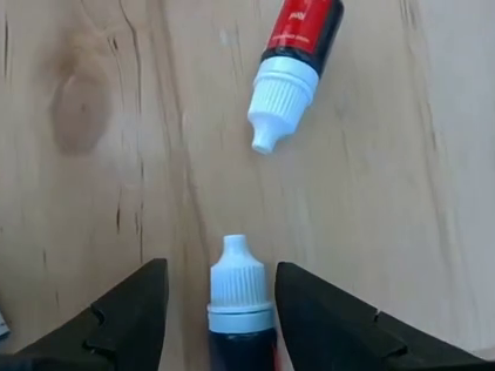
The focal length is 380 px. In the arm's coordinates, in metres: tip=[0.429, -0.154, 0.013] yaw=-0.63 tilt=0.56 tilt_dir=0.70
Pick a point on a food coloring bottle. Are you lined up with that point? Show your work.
Food coloring bottle: pixel (241, 335)
Spot straight below the gripper: (228, 281)
Gap right in the picture: about -0.001 m
Gap up in the picture: about -0.014 m
Picture right, in the arm's axes = (cos(yaw), sin(yaw)) = (cos(-0.63), sin(-0.63)) = (0.808, -0.589)
Picture up, in the arm's axes = (-sin(yaw), cos(yaw)) = (0.589, 0.808)
Move = gap right * picture right + gap up * picture up = -0.001 * (0.808, -0.589) + (-0.014) * (0.589, 0.808) = (-0.009, -0.011) m
Goal = tip + move = (0.429, -0.154) + (-0.009, -0.011) = (0.420, -0.165) m
Distance to move = sqrt((-0.009)^2 + (-0.011)^2) = 0.014 m
Lined up (within 0.02 m)? 0.014 < 0.02, so yes
